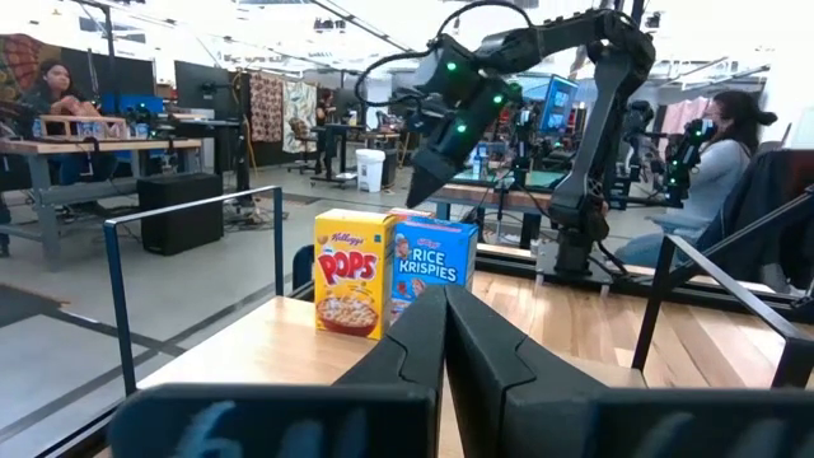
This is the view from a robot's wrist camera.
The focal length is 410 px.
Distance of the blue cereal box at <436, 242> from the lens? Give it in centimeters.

Close to 37.8 centimeters.

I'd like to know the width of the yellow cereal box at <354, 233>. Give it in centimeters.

7.7 centimeters or so.

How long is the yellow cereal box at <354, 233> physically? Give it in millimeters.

That's around 124 millimeters.

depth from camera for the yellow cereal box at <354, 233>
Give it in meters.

Depth: 0.391 meters.

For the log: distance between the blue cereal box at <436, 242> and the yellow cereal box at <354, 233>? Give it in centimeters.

~7.9 centimeters

